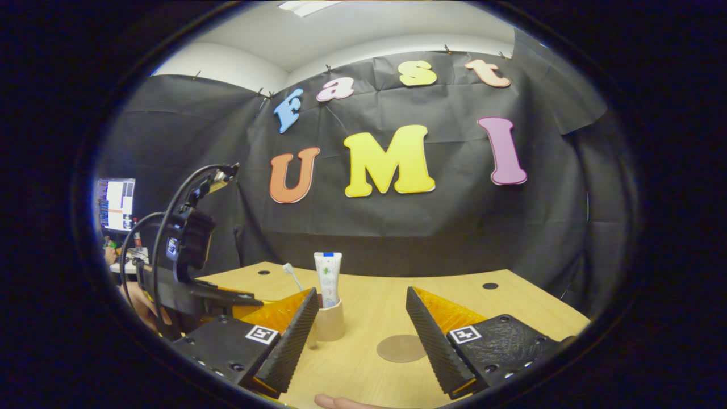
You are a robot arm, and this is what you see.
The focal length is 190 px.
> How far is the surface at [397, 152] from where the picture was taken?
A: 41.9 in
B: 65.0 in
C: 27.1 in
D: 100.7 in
C
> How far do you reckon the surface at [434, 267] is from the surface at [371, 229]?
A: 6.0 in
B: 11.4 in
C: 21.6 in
B
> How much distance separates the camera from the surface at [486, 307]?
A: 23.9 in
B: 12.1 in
B
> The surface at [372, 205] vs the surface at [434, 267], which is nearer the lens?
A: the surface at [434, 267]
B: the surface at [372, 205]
A
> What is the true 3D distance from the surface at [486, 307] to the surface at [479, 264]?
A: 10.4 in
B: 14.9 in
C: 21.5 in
A
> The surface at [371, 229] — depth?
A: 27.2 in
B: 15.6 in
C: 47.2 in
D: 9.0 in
A
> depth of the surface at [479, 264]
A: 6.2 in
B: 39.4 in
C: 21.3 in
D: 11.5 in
C
